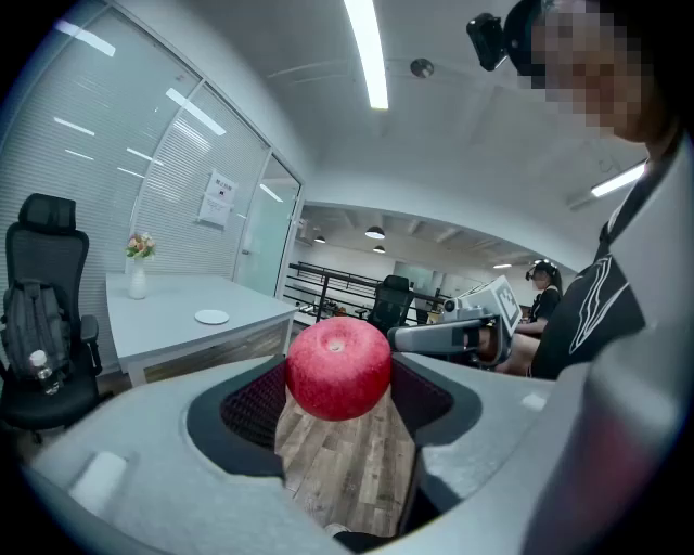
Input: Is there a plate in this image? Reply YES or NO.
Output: YES
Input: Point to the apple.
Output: [337, 368]
